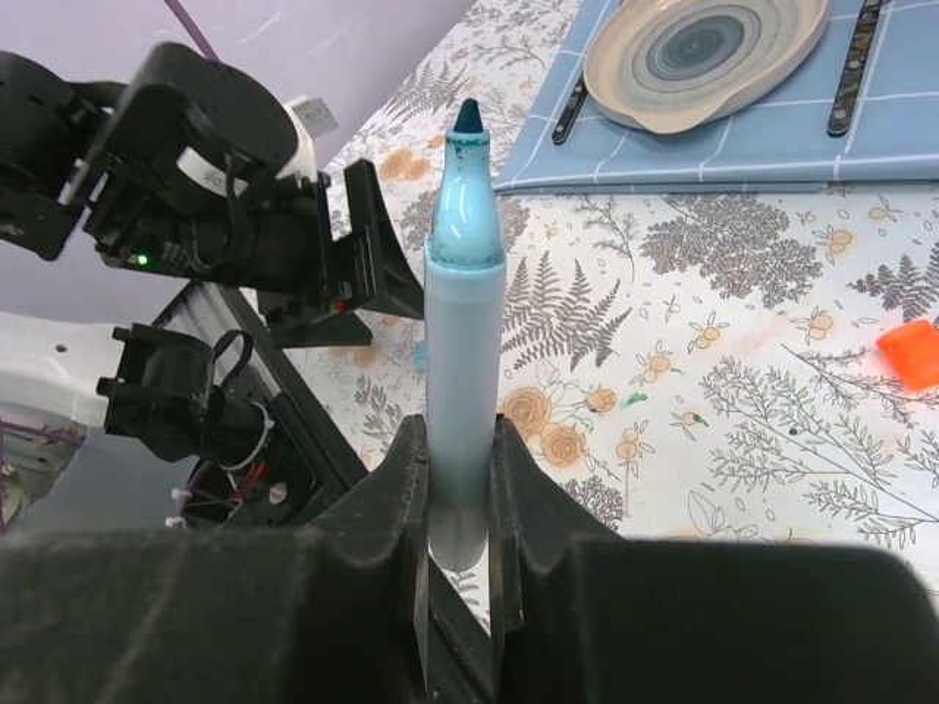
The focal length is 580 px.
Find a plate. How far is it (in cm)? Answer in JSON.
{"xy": [672, 65], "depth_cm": 47.3}
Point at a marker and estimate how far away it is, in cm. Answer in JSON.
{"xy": [464, 250], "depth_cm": 9.4}
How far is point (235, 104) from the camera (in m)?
0.262
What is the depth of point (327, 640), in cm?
4.6
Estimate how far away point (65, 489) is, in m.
0.679
